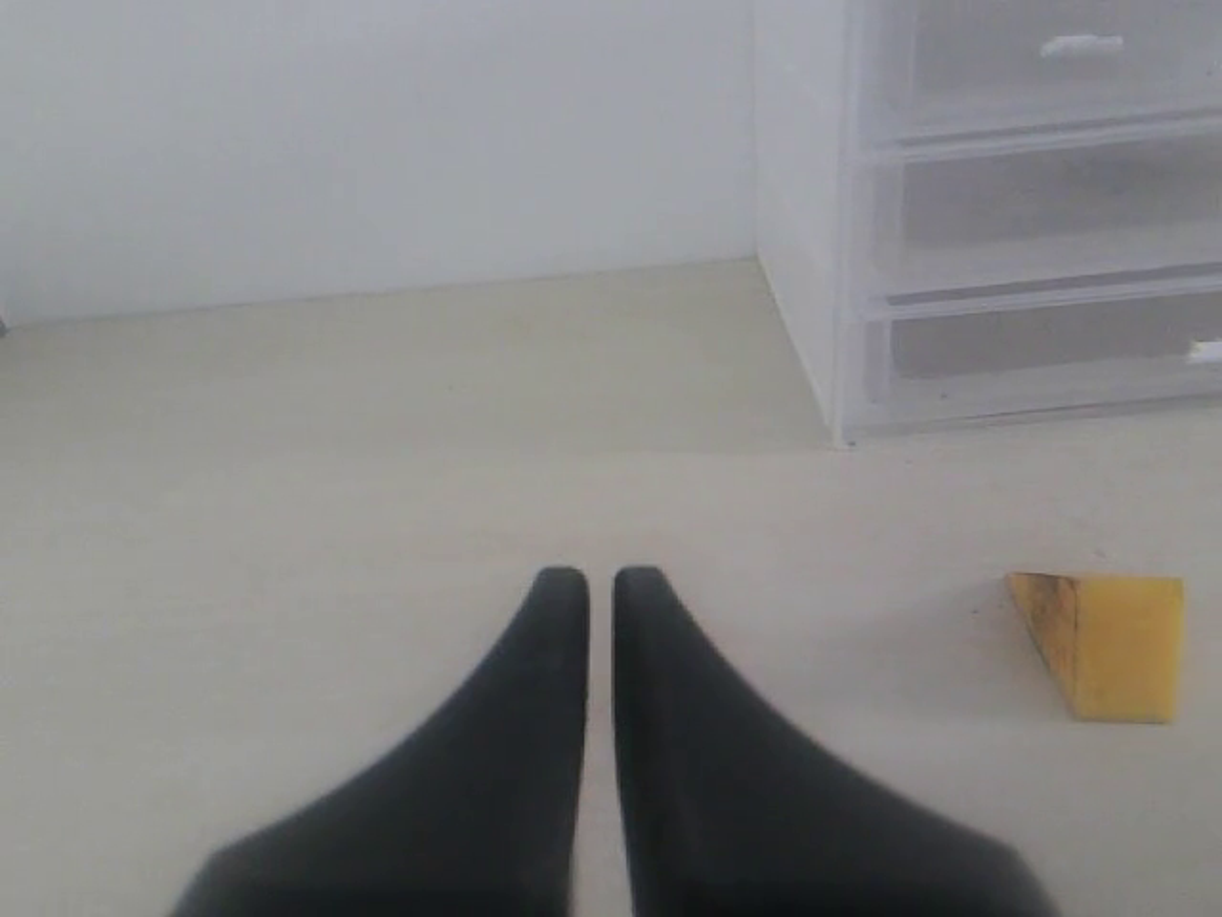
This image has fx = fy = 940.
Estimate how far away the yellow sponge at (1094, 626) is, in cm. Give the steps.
Physical size ≈ 5.0 cm
Opposite edges: (1091, 718), (1097, 577)
Apparent size = √((1097 − 1091)² + (718 − 577)²) = 141 px
Distance = focal length × physical size ÷ apparent size = 940 × 5.0 ÷ 141 = 33.3 cm
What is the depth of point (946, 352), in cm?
45.6
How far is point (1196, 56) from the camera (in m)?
0.38
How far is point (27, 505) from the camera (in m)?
0.50
